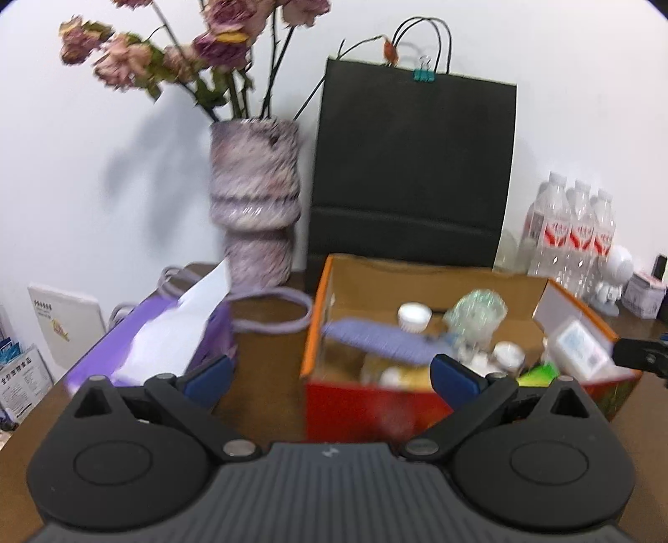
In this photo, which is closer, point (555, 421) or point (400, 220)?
point (555, 421)

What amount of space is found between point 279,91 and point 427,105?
0.242 metres

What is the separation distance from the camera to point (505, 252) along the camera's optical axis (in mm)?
472

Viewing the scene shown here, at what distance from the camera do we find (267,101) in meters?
0.331

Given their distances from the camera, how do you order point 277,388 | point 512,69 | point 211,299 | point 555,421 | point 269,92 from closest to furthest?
1. point 555,421
2. point 211,299
3. point 277,388
4. point 269,92
5. point 512,69

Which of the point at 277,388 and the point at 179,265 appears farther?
the point at 179,265

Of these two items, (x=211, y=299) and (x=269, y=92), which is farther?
(x=269, y=92)

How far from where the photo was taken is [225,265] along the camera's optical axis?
246mm

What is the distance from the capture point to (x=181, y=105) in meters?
0.450

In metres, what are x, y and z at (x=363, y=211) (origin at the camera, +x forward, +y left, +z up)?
(0.388, -0.041, 0.087)

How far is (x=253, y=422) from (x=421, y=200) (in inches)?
12.36

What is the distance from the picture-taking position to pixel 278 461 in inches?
2.13

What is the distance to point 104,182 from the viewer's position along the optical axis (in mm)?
517

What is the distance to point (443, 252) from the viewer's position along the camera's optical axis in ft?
1.275

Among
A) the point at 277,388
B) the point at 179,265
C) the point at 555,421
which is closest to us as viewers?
the point at 555,421

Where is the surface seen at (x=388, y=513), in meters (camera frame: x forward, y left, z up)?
(0.041, -0.010, -0.039)

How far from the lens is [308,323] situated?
0.370 meters

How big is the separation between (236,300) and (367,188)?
0.229m

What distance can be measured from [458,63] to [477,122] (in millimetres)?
160

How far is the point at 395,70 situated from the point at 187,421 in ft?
1.365

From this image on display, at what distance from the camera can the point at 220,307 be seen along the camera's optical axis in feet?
0.854

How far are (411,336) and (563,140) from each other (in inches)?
18.57

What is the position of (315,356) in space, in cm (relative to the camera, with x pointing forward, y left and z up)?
(21.5, 1.1, -5.3)
